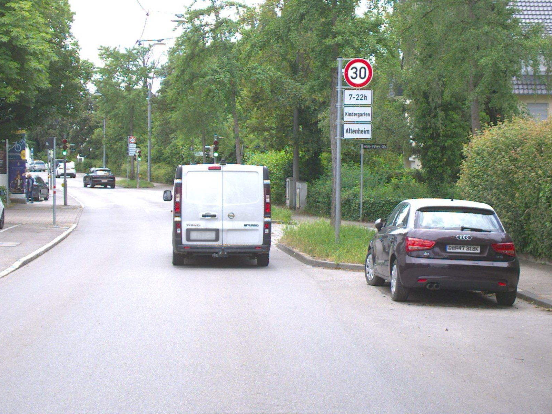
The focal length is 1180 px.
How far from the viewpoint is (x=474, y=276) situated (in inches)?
613

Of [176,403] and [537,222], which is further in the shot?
[537,222]

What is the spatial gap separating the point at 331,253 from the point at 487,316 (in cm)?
852

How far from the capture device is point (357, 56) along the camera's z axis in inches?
1069

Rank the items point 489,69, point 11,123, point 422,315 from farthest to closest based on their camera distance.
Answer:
1. point 11,123
2. point 489,69
3. point 422,315

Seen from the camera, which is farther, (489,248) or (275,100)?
(275,100)

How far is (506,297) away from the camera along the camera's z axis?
639 inches

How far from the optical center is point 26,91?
44216mm

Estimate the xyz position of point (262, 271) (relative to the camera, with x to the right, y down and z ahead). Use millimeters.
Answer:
(-242, 1135, 20991)

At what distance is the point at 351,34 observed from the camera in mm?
28158

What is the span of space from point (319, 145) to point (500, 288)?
121 ft

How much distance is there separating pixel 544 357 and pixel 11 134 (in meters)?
46.2

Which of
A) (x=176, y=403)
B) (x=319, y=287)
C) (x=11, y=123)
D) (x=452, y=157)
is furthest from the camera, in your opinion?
(x=11, y=123)

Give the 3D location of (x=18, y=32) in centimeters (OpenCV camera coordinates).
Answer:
(-813, -547, 3714)

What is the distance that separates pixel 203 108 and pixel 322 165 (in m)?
10.8

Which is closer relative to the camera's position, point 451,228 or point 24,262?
point 451,228

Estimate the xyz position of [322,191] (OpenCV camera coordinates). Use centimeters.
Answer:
(202, -65, 5130)

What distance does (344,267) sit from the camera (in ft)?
72.0

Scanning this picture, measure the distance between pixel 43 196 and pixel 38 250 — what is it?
3460 centimetres

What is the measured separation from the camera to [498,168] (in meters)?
24.8

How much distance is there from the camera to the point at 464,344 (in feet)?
38.2

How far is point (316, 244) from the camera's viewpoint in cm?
2503

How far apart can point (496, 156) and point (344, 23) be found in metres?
5.69
